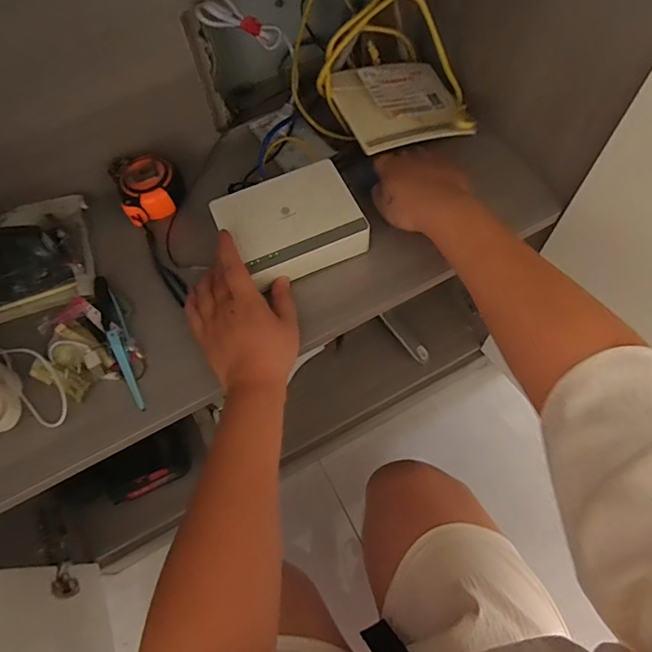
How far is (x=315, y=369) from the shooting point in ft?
2.723

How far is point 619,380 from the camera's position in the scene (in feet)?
0.974

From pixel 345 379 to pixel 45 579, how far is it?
0.522m

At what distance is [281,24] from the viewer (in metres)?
0.621

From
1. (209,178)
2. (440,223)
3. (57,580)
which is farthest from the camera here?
(57,580)

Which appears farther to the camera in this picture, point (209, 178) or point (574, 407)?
point (209, 178)

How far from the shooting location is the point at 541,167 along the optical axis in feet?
1.674

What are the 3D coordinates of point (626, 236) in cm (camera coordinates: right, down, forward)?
(30.0, -9.0, 46.2)

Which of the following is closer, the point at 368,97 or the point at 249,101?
the point at 368,97

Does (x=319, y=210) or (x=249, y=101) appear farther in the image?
(x=249, y=101)

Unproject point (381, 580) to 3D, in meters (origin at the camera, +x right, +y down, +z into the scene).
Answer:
(0.068, 0.312, 0.568)

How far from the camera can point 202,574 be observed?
297mm

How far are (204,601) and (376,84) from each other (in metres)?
0.516

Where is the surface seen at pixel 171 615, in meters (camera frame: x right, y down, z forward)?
(-0.094, 0.177, 0.283)

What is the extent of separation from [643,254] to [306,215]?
33.9 centimetres

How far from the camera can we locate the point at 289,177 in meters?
0.494

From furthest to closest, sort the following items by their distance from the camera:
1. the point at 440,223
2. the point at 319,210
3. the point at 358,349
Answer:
the point at 358,349, the point at 319,210, the point at 440,223

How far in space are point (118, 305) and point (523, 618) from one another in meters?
0.526

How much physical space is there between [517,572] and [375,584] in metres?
0.167

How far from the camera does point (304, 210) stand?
47.3 cm

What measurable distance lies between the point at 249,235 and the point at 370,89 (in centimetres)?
21.9

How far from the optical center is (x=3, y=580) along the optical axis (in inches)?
21.47

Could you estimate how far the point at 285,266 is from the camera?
462mm
